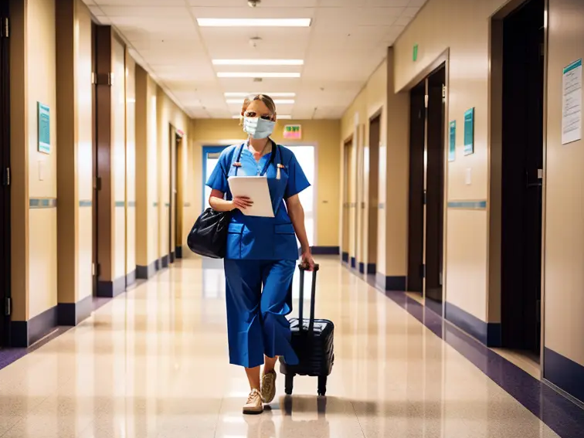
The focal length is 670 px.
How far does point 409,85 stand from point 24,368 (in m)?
5.18

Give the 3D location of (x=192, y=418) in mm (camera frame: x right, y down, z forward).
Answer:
(-442, 887, 2964)

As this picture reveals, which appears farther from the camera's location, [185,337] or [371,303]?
[371,303]

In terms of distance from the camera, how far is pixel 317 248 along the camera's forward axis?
14994 mm

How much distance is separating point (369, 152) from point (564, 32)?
21.1 ft

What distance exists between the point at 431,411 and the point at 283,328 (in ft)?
2.63

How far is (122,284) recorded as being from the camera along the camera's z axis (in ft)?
25.1

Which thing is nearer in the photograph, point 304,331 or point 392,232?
point 304,331

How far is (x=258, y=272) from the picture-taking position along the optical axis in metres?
3.00

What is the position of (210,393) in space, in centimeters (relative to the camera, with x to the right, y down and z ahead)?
(-41, 88, 337)

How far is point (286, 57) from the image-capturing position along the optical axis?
336 inches

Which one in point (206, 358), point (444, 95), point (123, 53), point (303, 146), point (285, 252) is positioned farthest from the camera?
point (303, 146)

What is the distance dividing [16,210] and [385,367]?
8.69 feet

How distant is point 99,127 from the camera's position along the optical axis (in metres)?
7.09

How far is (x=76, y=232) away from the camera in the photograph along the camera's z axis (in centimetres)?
547

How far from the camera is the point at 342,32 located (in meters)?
7.26

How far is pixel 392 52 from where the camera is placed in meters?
8.10

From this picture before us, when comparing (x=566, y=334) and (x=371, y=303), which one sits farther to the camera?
(x=371, y=303)

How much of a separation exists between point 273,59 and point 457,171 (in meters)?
4.03

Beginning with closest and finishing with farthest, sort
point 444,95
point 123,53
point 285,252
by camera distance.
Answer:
1. point 285,252
2. point 444,95
3. point 123,53

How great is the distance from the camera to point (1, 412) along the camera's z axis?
300 cm

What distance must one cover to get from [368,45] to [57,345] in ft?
16.7

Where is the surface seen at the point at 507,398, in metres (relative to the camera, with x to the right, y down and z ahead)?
(1.06, 0.89, 3.29)
